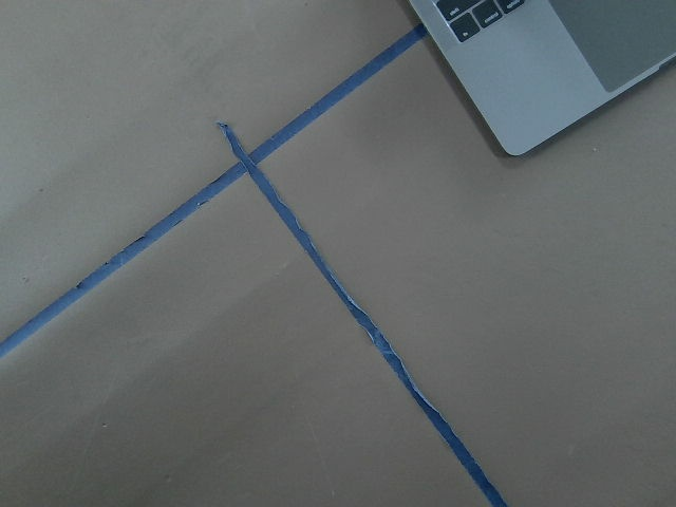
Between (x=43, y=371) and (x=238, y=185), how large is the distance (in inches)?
8.33

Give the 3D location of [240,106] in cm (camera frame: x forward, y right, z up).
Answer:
(37.8, -7.6, 11.6)

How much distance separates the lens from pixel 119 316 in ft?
1.253

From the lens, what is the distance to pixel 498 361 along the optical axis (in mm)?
369

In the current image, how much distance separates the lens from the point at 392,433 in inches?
14.66

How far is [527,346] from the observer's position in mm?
368

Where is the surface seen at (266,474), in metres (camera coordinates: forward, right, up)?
(0.376, -0.055, -0.167)

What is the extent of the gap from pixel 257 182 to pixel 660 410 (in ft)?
1.140

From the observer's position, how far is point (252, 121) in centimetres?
37.8

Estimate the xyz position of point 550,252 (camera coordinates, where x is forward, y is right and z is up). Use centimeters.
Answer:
(36.7, 15.9, 0.3)

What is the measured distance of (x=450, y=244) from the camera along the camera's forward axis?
371 mm

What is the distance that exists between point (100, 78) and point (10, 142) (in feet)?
0.290

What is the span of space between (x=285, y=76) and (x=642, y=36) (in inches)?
10.52

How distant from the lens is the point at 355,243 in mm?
374

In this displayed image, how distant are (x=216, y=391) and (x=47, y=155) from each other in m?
0.227

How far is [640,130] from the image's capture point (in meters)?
0.365

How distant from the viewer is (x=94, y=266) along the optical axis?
38.3 cm

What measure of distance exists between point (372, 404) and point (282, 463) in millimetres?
83
